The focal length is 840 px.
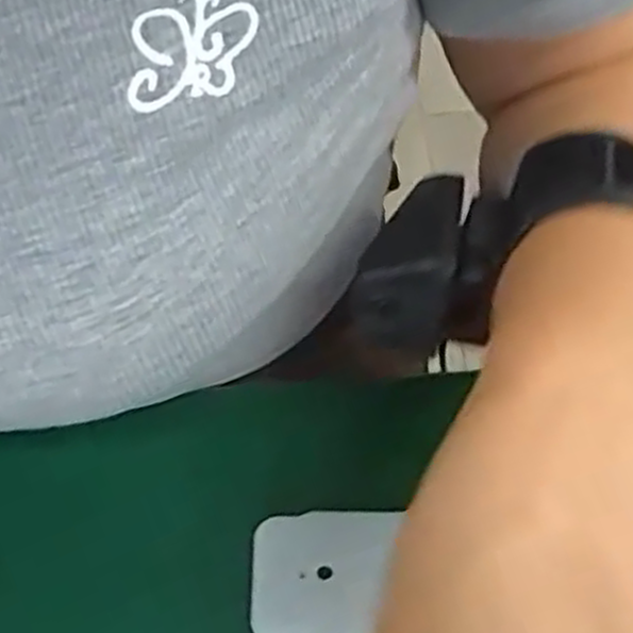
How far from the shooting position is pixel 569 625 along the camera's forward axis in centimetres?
16.0

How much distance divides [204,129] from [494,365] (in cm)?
8.3

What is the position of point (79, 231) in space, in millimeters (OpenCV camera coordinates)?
(-50, -18, 181)

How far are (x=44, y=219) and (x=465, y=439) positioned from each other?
102 millimetres

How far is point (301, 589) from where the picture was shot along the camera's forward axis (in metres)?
0.262

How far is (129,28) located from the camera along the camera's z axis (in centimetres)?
16.4

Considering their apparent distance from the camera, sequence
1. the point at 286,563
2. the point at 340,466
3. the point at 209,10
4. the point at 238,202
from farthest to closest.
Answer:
the point at 340,466, the point at 286,563, the point at 238,202, the point at 209,10

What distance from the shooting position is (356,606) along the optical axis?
25.7cm

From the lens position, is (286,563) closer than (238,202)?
No

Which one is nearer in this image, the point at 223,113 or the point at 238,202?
the point at 223,113

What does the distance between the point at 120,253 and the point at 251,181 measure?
0.035 metres

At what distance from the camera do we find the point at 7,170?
0.561 feet

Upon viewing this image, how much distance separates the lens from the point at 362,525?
0.271 meters

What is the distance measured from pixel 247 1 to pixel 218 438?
7.83 inches

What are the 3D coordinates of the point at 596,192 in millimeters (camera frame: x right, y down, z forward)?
(75, -33, 225)

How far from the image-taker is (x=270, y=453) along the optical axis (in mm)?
334

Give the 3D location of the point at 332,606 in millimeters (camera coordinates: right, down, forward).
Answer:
(5, 91, 257)

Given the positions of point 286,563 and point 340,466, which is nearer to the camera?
point 286,563

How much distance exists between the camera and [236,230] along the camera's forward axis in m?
0.202

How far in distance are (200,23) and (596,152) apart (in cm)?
11.7

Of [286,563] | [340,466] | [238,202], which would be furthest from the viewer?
[340,466]

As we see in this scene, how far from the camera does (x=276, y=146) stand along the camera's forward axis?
0.653 feet
